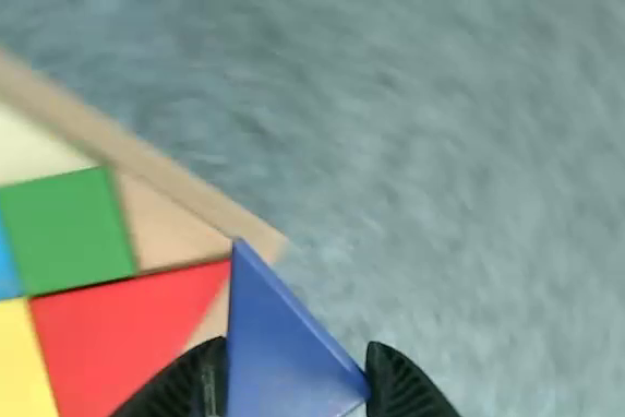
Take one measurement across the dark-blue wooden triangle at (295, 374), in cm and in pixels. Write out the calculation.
True size ≈ 3.3 cm
Endpoints: (227, 370), (364, 378)
Size in pixels = √((364 − 227)² + (378 − 370)²) = 137 px
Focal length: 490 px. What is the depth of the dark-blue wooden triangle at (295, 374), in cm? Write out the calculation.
Depth = focal length × true size ÷ size in pixels = 490 × 3.3 ÷ 137 = 11.8 cm
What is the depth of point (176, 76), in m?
0.162
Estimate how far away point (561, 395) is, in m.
0.195
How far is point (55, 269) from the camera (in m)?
0.157
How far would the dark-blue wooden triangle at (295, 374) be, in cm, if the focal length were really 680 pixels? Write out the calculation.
Depth = focal length × true size ÷ size in pixels = 680 × 3.3 ÷ 137 = 16.4 cm
